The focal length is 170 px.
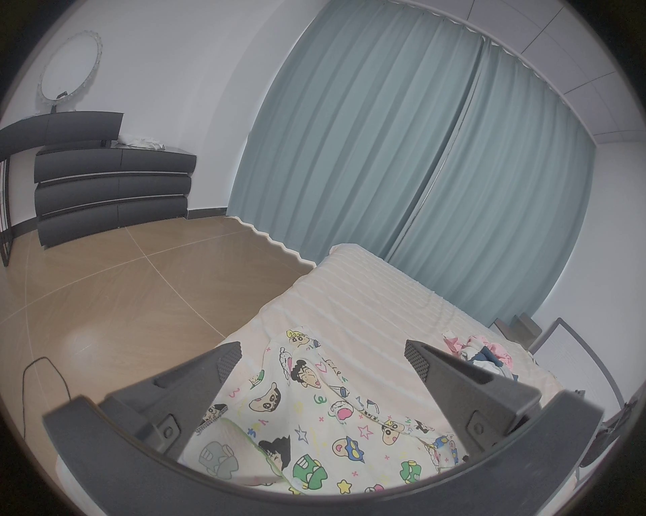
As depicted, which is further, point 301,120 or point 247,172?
point 247,172

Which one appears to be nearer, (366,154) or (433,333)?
(433,333)

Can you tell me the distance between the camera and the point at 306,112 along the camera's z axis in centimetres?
120.2

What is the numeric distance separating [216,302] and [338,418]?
0.815 m

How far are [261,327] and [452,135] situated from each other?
5.228 ft

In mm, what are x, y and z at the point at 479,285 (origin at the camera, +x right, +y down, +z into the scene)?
(1336, 235, 1156)

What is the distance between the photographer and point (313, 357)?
0.315 meters

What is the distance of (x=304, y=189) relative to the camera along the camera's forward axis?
1433mm

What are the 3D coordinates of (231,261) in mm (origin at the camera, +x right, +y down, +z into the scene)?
(-634, 24, 1135)

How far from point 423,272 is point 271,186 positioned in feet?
4.961

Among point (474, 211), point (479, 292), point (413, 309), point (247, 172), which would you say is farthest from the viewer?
point (247, 172)

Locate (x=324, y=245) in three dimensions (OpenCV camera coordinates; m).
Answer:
(0.017, -0.114, 1.525)

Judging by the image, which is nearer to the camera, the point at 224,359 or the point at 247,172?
the point at 224,359

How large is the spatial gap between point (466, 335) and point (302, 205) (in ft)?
4.852

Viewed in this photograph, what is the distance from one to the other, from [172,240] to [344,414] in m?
1.398

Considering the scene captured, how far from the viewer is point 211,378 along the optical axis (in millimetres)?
63

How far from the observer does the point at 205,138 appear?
3.383ft

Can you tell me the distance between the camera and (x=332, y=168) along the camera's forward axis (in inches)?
51.55

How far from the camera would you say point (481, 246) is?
1078 mm

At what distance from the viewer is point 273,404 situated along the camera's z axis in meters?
0.184

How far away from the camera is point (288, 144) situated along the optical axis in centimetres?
133.2

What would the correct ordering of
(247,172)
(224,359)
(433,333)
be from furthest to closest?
(247,172) > (433,333) > (224,359)

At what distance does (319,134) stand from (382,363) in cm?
155.1
